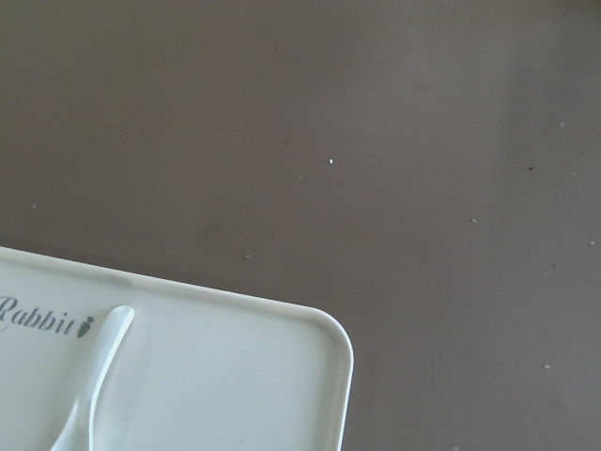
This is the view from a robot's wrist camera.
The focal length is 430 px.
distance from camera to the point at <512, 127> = 33.2 centimetres
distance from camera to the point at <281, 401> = 30.4 centimetres
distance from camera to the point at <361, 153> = 33.4 centimetres
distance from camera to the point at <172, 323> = 31.6 centimetres
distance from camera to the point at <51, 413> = 31.0 centimetres
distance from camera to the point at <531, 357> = 30.4 centimetres
